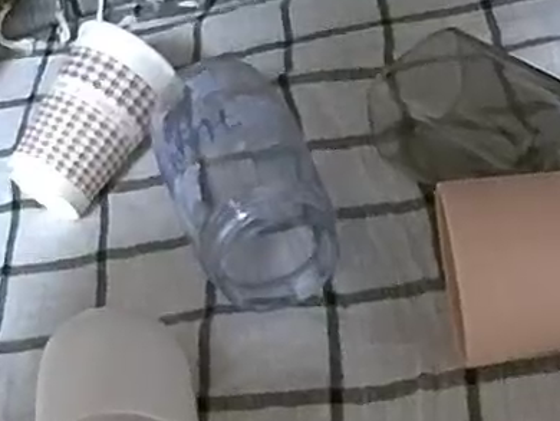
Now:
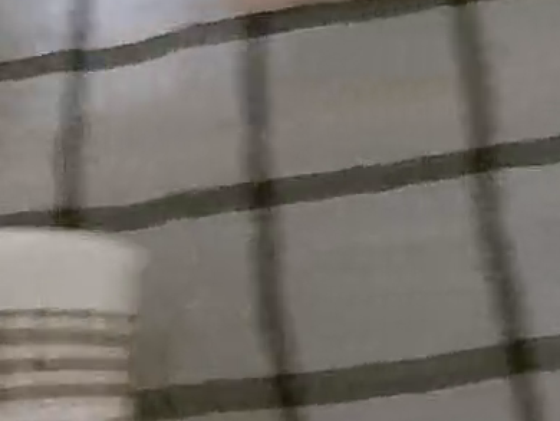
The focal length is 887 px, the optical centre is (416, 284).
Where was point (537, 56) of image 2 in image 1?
out of view
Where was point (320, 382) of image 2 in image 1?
out of view
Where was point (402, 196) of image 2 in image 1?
out of view
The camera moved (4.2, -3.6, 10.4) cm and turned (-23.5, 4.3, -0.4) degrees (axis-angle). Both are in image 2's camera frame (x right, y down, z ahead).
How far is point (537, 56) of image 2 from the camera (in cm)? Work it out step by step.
Match in image 1: out of view, so can't triangulate
Depth ≈ 23.7 cm
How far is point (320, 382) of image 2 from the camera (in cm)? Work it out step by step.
Match in image 1: out of view, so can't triangulate
Depth ≈ 22.0 cm
